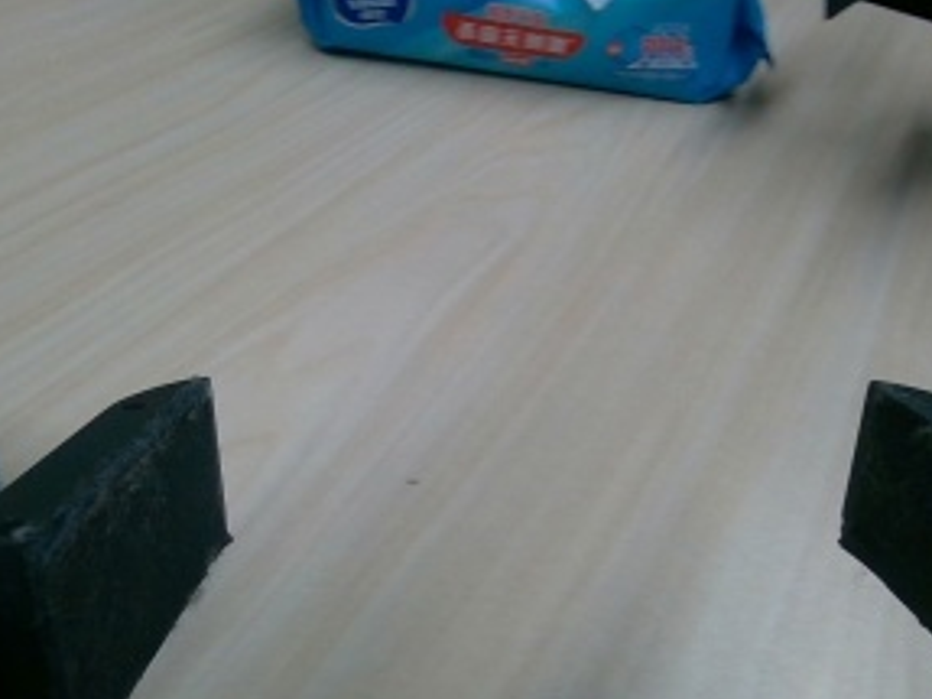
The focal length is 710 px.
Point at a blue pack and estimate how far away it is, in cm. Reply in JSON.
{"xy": [654, 34], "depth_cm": 29.9}
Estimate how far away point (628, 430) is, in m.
0.198
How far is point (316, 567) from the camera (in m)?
0.164
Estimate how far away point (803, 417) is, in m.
0.206
